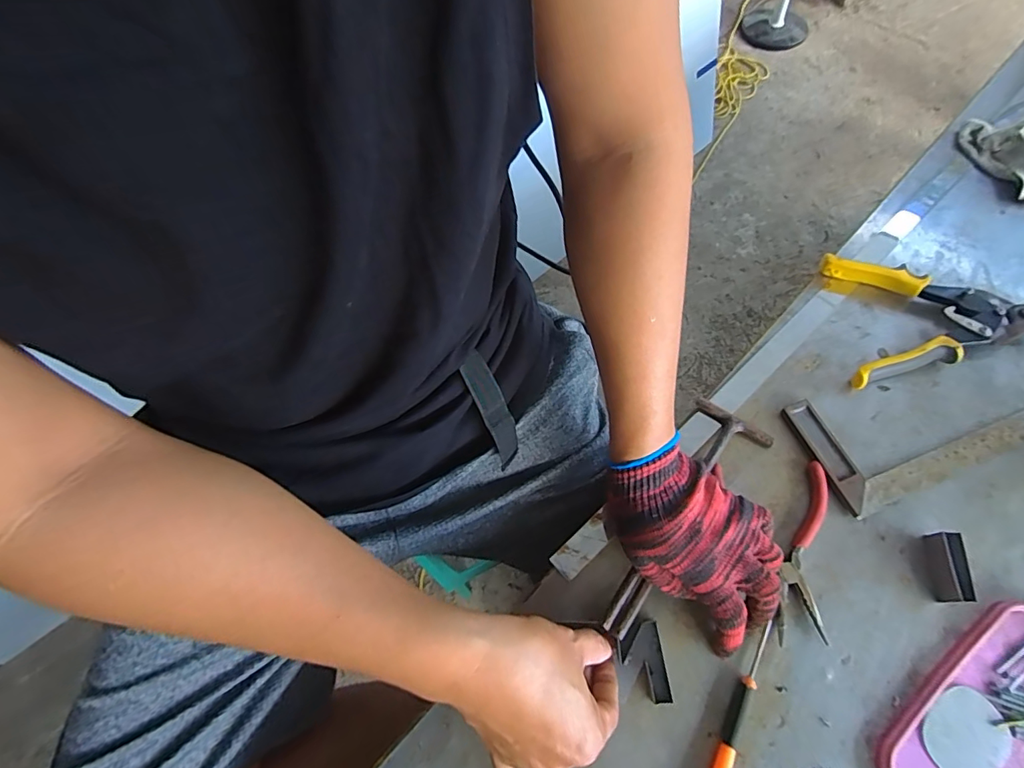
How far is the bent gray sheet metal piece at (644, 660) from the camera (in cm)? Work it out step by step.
Opposite edges: (641, 617), (659, 705)
True span ≈ 6.8 cm
Span in the image = √((659 − 641)² + (705 − 617)²) = 90 px
Focal length ≈ 480 px
Distance = focal length × true span / span in the image = 480 × 6.8 / 90 = 36.3 cm
